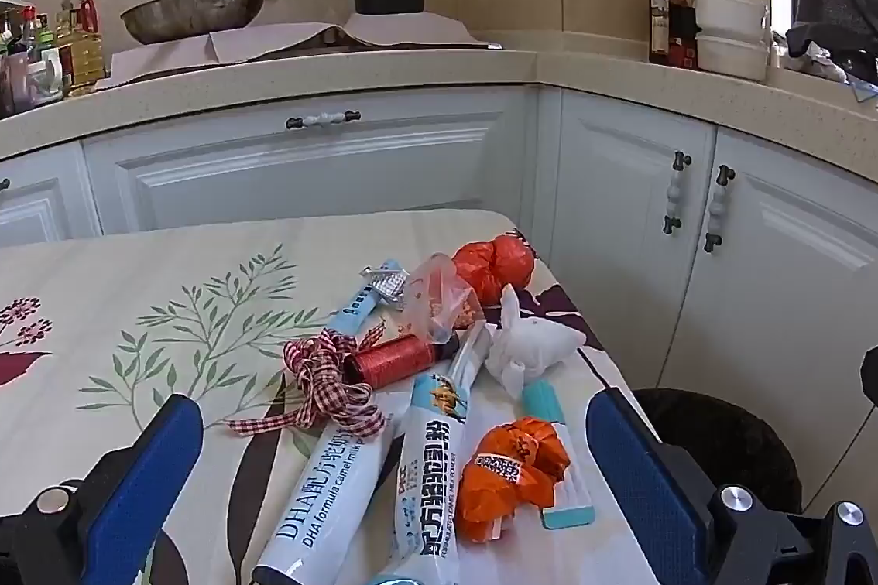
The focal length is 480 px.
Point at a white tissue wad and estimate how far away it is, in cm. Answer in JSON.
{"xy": [529, 343], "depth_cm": 25.5}
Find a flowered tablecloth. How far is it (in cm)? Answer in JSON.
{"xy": [38, 367], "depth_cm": 28.5}
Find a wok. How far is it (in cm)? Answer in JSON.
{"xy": [193, 15], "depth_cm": 73.7}
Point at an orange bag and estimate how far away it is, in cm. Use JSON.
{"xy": [495, 262], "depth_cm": 33.9}
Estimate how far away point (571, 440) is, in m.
0.224
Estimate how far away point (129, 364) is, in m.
0.294
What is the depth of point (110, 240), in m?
0.514
